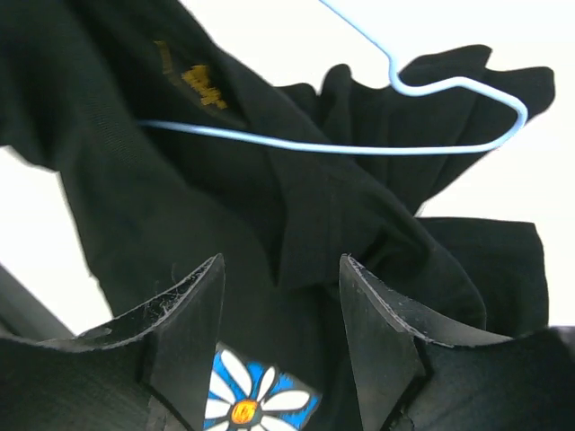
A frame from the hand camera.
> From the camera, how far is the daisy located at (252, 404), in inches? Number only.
8.5
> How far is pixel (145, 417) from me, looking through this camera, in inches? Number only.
2.7
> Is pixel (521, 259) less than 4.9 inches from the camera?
no
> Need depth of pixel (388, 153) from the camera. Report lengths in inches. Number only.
10.7
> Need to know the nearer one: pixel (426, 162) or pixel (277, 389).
pixel (277, 389)
